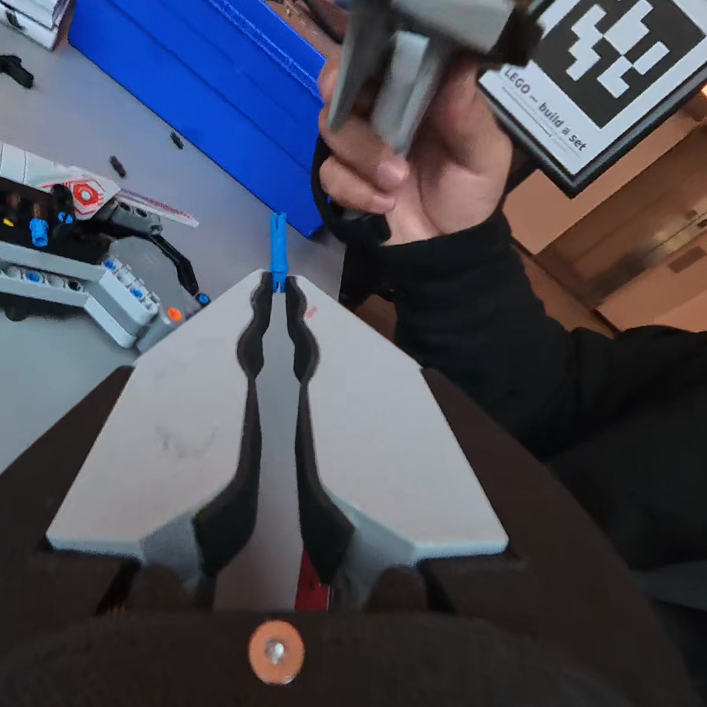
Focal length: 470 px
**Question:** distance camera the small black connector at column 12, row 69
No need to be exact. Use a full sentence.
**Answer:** The small black connector at column 12, row 69 lies at roughly 265 mm from the camera.

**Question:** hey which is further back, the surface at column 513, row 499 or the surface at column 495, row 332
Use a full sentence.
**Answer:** Checking the surface at column 513, row 499 against the surface at column 495, row 332, the farther from the camera turns out to be the surface at column 495, row 332.

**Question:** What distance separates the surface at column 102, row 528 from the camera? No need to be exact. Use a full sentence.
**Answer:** In this image, the depth of the surface at column 102, row 528 is roughly 63 mm.

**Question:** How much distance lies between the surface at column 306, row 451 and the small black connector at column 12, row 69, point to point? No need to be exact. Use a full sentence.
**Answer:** The segment joining the surface at column 306, row 451 and the small black connector at column 12, row 69 has a length of 348 mm.

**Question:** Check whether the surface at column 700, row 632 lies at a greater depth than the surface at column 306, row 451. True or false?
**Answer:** true

